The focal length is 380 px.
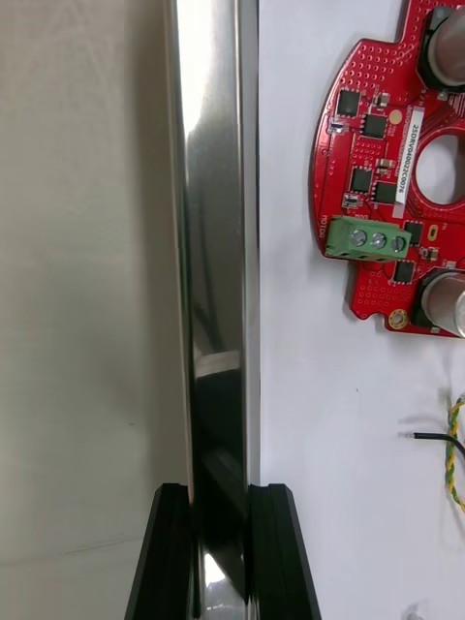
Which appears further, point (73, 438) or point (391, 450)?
point (391, 450)

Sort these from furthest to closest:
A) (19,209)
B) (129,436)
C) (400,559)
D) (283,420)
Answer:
(400,559) > (283,420) > (129,436) > (19,209)

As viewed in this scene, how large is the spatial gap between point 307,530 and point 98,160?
158 mm

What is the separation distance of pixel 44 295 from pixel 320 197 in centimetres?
8.8

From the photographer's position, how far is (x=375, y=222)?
12.2 centimetres

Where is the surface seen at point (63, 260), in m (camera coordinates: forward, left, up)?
(0.104, 0.044, 0.014)

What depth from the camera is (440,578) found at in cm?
16.8

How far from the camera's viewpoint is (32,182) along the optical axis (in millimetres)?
98

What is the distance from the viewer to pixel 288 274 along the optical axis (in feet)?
0.423

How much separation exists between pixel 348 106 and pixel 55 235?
0.095m

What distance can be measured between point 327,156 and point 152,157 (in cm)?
5.5

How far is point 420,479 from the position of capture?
0.155 m

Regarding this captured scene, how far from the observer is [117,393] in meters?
0.117

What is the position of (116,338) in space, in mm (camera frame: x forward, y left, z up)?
(112, 32, -9)

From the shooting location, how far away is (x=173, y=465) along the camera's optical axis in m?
0.127

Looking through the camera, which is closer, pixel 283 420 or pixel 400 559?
pixel 283 420

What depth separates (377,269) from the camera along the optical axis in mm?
128

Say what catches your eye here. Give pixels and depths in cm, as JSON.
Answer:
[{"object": "circuit board", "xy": [397, 194], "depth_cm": 12.5}]
